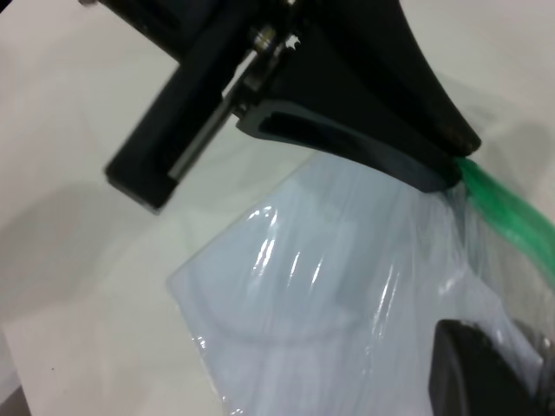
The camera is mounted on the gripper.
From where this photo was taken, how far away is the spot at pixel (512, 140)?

Estimated at 31.3 centimeters.

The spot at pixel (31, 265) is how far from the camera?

48.2 centimeters.

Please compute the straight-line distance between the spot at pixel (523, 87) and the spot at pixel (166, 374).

That's roughly 29.9 centimeters.

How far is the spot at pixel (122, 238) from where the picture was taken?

Roughly 44.3 centimeters from the viewpoint.

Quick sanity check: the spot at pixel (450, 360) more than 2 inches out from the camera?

Yep.

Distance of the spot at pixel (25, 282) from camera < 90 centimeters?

Yep.

